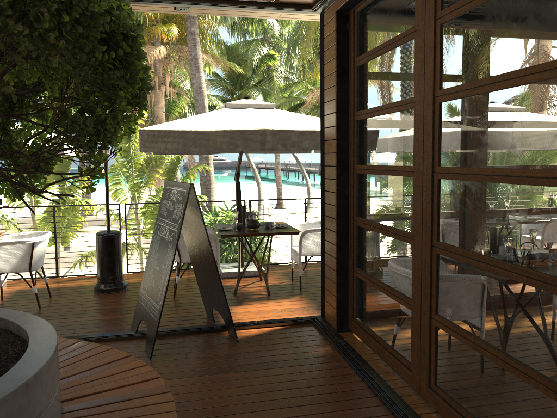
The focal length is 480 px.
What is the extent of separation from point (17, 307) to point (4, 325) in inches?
134

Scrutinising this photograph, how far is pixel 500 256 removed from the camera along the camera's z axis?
2.37 meters

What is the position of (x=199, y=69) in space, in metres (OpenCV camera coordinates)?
(-2.07, -3.40, 12.64)

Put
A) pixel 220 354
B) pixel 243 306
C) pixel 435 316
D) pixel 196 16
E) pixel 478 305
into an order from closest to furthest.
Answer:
1. pixel 478 305
2. pixel 435 316
3. pixel 220 354
4. pixel 243 306
5. pixel 196 16

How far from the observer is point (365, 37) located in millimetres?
3903

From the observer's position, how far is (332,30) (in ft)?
13.9

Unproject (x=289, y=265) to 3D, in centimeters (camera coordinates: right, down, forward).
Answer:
(16, 98, 717)

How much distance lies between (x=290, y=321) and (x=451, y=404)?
2019 mm

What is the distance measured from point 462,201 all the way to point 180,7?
312 cm

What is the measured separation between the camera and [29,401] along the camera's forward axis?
164 cm

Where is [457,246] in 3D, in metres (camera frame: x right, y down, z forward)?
(1.01, 0.26, 2.72)

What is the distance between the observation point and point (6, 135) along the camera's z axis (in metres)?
2.70

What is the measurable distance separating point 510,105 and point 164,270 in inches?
113

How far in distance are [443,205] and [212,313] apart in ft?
8.70

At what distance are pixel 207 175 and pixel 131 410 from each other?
36.0 feet

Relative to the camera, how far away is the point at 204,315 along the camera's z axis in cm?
491

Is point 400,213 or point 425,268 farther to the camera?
point 400,213

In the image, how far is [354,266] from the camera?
426 cm

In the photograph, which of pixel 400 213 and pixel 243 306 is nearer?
pixel 400 213

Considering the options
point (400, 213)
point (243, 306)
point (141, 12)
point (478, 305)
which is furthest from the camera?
point (141, 12)

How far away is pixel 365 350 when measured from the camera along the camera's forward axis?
399 cm

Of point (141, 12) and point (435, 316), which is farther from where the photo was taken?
point (141, 12)

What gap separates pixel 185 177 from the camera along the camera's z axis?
11.6 metres
